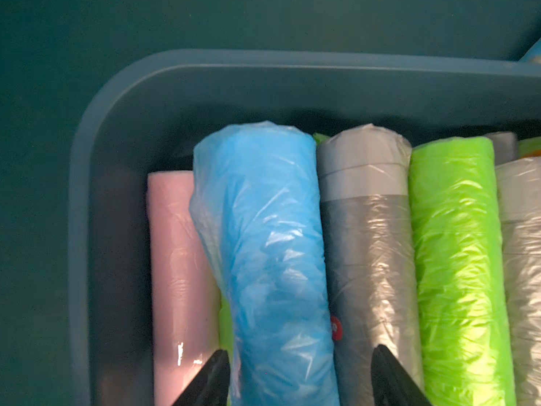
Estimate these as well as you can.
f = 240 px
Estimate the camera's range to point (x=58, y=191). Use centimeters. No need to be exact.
Approximately 18 centimeters.

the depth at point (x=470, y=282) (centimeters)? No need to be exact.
Depth: 10 centimeters.

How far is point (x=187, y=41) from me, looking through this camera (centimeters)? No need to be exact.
Point (x=187, y=41) sits about 19 centimeters away.

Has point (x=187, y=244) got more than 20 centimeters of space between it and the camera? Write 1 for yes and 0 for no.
0

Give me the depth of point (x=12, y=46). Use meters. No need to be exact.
Estimated at 0.19 meters.

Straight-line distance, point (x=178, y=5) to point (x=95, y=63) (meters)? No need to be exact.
roughly 0.07 meters

